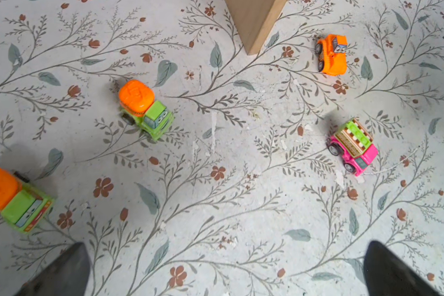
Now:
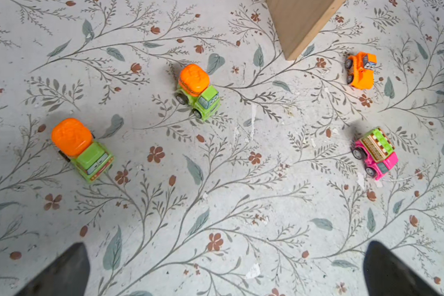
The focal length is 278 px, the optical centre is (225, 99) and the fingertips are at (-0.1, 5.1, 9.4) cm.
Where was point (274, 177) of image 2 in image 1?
[242, 191]
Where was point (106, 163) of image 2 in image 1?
[43, 208]
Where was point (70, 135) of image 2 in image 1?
out of view
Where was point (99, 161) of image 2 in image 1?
[32, 209]
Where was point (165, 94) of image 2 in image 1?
[110, 116]
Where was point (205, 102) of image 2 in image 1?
[152, 121]
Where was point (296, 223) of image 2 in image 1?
[269, 239]
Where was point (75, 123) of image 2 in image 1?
out of view
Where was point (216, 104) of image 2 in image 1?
[167, 121]
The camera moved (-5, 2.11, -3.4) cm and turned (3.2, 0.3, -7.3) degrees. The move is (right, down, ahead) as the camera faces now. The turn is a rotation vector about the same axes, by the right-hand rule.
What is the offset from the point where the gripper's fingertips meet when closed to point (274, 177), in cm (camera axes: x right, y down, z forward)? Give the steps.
Same point in image 1: (242, 191)
Lens distortion: small
Without the rotation = (242, 191) rotated by (-3.2, -0.3, 7.3) degrees = (228, 210)
Parallax in x = 228 - 274 = -46 px
Pixels from centre = 228 - 225 = 3 px
Depth = (focal length × move right - pixels from centre × move ahead) / parallax = (278 × (-5) - 3 × (-3.4)) / (-46) = (-1390 - (-10.2)) / (-46) = -1379.8 / (-46) = 30.0 cm
Right of the camera ≈ 5.3 cm
Down from the camera ≈ 7.9 cm
From the fingertips = (right, down, depth) - fingertips = (5.3, 7.9, 30.0) - (-0.1, 5.1, 9.4) = (5.4, 2.8, 20.6) cm
Is that point where the fingertips would close? no
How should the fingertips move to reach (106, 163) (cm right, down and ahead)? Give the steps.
Same point in image 1: (43, 208)
Lens distortion: small
Without the rotation = (43, 208) rotated by (-3.2, -0.3, 7.3) degrees = (23, 202)
Parallax in x = 23 - 106 = -83 px
Pixels from centre = 23 - 225 = -202 px
Depth = (focal length × move right - pixels from centre × move ahead) / parallax = (278 × (-5) - (-202) × (-3.4)) / (-83) = (-1390 - 686.8) / (-83) = -2076.8 / (-83) = 25.0 cm
Right of the camera ≈ -10.8 cm
Down from the camera ≈ 5.4 cm
From the fingertips = (right, down, depth) - fingertips = (-10.8, 5.4, 25.0) - (-0.1, 5.1, 9.4) = (-10.7, 0.3, 15.6) cm
Is that point where the fingertips would close? no
